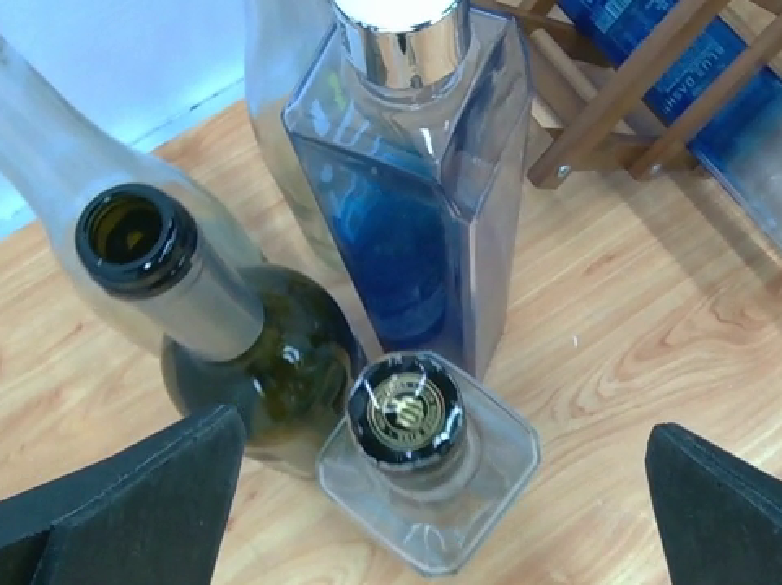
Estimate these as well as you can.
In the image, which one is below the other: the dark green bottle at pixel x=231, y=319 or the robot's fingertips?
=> The robot's fingertips
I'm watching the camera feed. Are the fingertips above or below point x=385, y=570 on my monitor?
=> Above
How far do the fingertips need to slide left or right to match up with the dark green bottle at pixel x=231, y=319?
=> Left by 7 cm
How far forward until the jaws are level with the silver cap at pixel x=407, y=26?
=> 8 cm
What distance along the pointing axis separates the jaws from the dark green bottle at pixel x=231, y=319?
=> 6 cm
